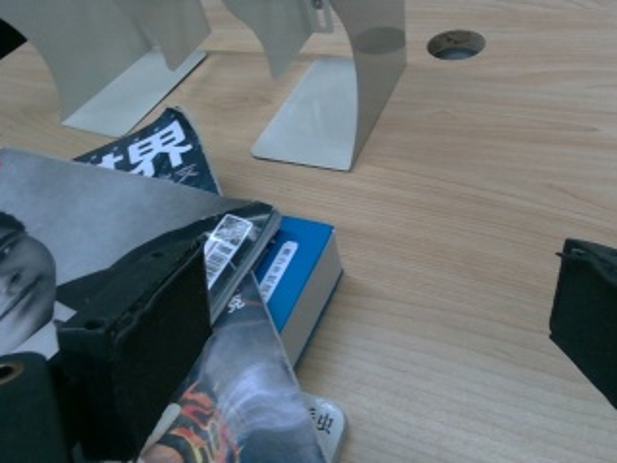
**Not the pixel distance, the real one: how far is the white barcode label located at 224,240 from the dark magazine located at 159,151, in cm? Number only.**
10.2

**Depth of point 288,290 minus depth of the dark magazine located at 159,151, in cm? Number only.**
-7.3

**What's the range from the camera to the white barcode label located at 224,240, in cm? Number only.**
18.9

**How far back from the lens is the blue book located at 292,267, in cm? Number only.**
19.4

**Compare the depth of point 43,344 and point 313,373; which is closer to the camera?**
point 43,344

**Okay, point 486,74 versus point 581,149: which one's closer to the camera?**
point 581,149

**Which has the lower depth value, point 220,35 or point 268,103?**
point 268,103

